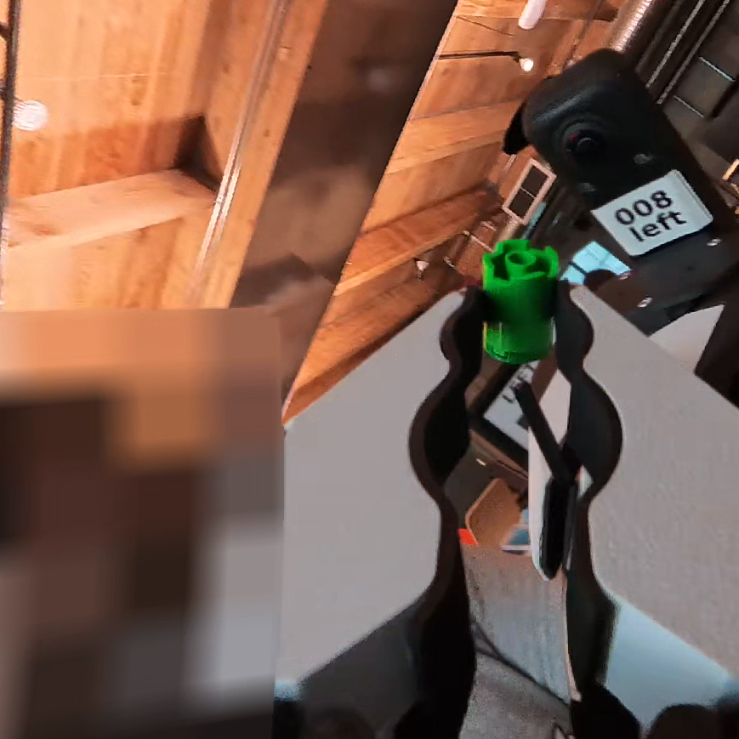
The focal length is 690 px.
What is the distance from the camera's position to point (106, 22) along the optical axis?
124.68 inches

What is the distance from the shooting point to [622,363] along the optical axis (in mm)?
101

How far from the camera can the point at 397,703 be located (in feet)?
0.250

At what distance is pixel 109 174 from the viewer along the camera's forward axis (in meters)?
3.795

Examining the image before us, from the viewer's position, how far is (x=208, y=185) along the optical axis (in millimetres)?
4183

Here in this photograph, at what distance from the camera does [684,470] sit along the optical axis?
0.081 metres

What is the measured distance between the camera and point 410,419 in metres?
0.098

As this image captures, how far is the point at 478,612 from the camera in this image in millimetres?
518
